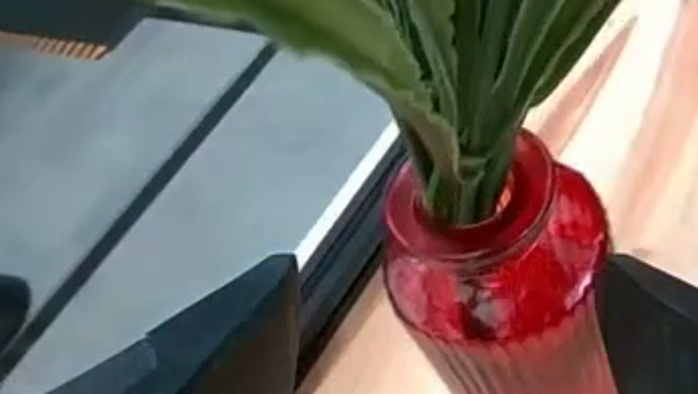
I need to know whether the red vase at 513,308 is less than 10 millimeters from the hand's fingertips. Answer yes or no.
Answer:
No.
